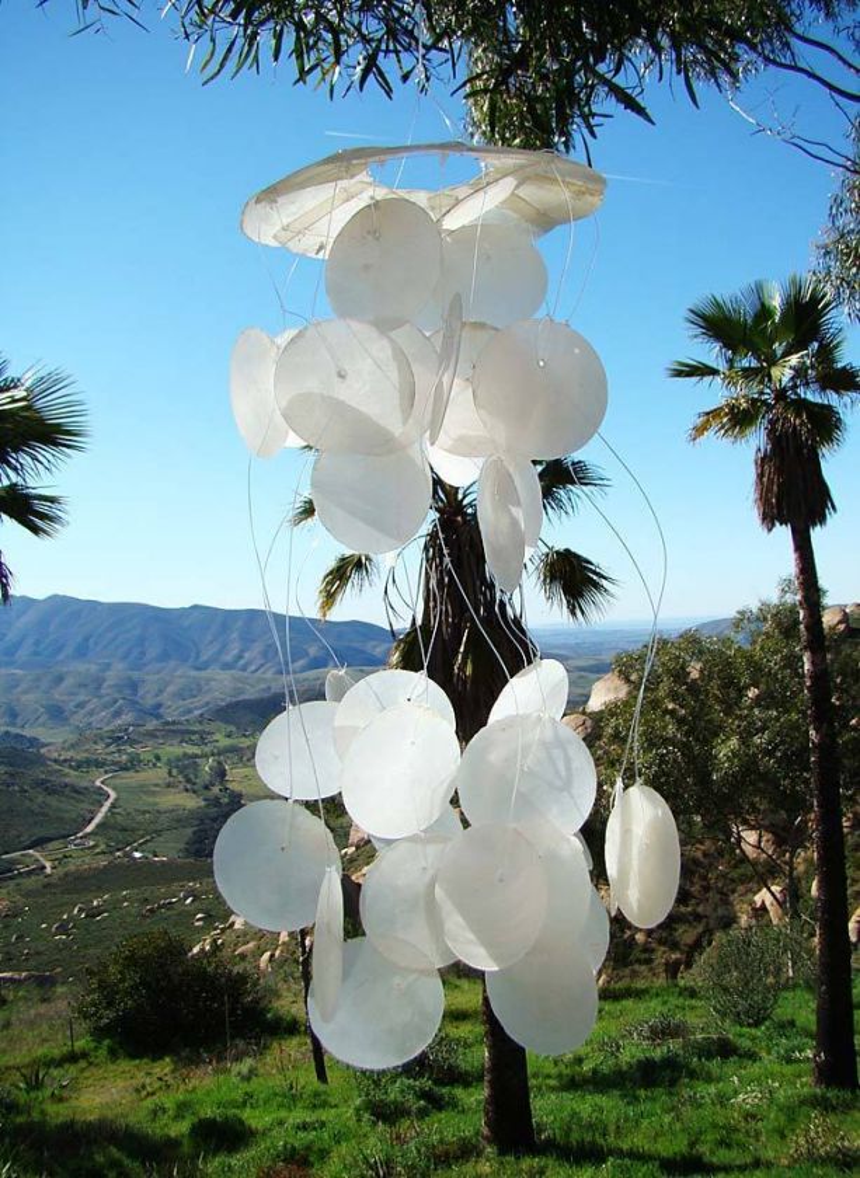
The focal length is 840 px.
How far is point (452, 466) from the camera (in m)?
1.417
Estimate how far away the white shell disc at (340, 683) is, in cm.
139.9
